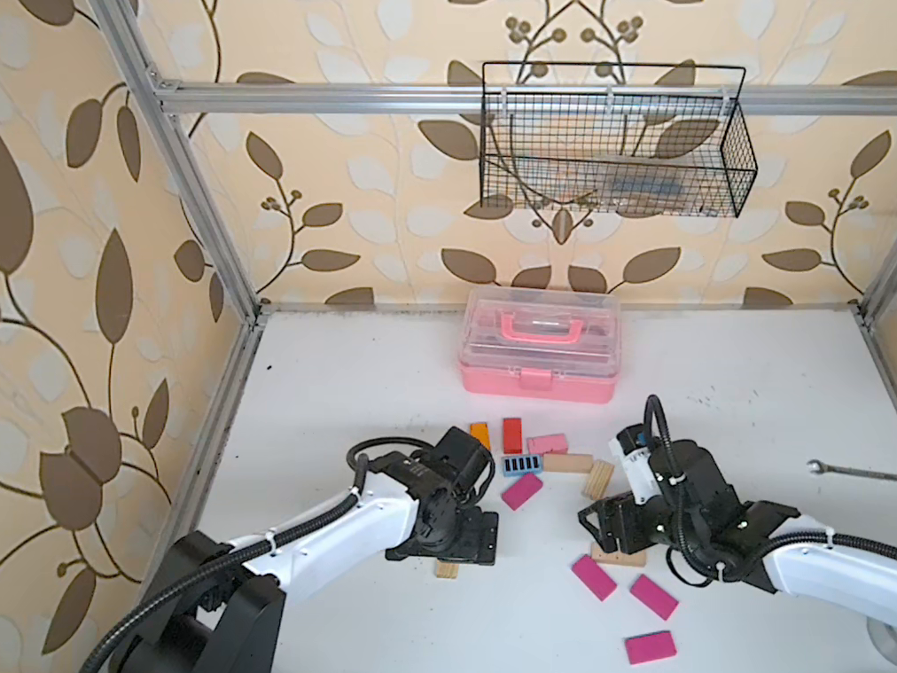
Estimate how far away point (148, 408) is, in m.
0.960
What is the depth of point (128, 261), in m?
0.909
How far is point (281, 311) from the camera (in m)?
1.250
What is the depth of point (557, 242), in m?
1.152
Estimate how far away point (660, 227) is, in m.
1.131
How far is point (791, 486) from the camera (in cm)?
98.7
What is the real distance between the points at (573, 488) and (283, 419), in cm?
49.4
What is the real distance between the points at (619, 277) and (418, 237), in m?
0.375
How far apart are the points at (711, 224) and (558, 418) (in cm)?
42.7
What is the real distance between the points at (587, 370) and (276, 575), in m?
0.651
